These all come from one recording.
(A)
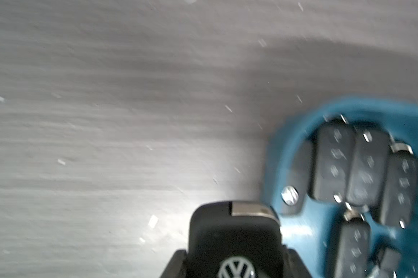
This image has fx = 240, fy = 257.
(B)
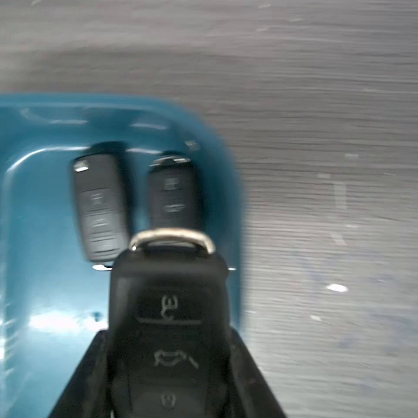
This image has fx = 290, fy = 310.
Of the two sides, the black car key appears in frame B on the left.
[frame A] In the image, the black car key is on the right.
